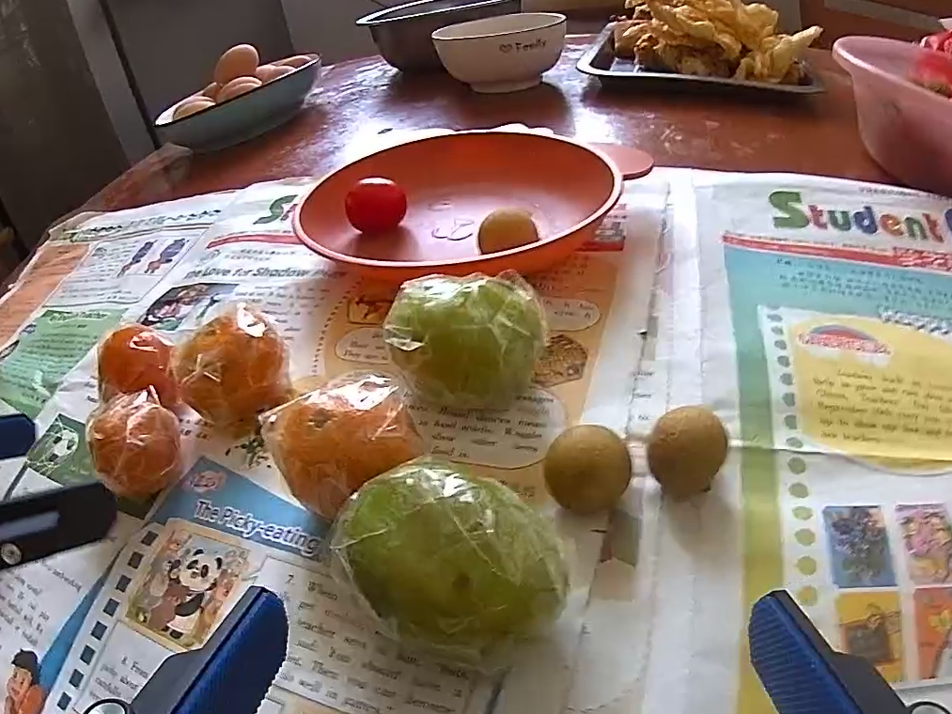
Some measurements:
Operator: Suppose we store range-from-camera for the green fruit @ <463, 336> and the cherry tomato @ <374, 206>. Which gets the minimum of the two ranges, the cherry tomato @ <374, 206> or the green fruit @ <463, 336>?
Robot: The green fruit.
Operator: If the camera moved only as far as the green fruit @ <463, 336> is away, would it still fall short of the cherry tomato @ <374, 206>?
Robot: Yes.
